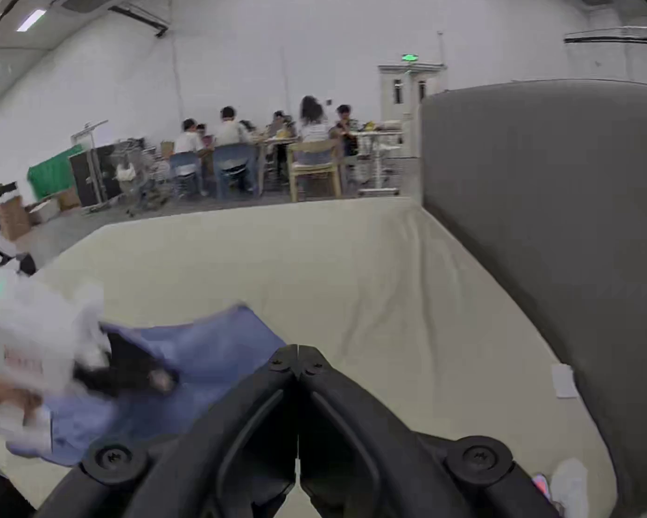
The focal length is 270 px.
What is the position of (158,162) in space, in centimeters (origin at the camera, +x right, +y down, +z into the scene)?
(-271.5, -157.9, 362.9)

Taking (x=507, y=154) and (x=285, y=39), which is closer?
(x=507, y=154)

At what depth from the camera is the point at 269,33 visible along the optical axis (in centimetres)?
432.4

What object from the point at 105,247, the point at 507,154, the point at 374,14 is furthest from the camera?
the point at 374,14

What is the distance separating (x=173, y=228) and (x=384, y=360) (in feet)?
3.89

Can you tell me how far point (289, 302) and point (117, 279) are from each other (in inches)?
26.73

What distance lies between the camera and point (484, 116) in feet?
1.93

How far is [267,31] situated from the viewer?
4.31 meters

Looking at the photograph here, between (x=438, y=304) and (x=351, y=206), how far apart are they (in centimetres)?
79.4

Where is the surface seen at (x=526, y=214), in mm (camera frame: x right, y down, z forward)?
(475, -93, 501)

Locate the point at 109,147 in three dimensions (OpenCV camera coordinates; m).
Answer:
(-4.465, -2.281, 3.999)

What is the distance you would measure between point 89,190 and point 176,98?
9.824 ft

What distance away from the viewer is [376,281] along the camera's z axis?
0.70m

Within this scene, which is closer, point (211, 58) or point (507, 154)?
point (507, 154)

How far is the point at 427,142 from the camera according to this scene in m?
1.07

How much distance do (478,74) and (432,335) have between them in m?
7.22

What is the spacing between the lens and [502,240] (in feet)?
2.02

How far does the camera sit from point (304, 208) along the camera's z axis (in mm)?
1300

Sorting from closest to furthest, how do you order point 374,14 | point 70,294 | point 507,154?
point 507,154 → point 70,294 → point 374,14

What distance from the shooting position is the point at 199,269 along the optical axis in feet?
2.68

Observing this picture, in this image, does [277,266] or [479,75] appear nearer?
[277,266]

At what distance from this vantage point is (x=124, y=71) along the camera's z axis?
4.32m

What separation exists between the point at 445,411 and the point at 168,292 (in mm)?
758
